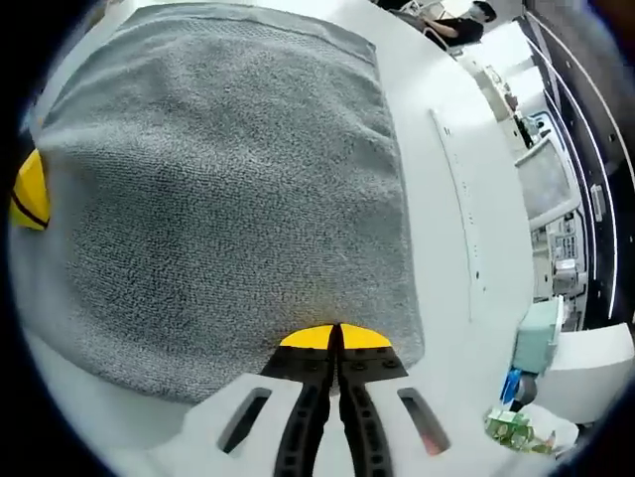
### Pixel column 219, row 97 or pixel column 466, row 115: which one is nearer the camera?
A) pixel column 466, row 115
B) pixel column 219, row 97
B

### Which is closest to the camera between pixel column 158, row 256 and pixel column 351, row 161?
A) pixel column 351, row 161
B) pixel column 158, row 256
B

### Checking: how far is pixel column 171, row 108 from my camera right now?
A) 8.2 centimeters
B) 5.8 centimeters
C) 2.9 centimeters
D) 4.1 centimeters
A

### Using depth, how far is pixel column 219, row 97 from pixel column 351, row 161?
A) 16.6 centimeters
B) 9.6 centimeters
B

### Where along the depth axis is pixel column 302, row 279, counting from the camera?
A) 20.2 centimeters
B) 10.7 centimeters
B

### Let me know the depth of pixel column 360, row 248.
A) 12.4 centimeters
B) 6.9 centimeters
A

